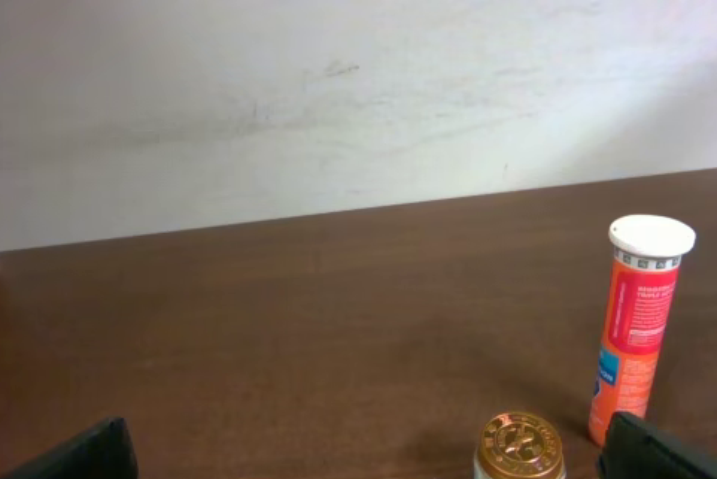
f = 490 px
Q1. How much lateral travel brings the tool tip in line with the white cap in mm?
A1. Right 125mm.

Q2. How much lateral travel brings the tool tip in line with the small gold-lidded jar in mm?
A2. Right 67mm.

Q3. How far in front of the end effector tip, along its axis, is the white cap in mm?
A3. 133mm.

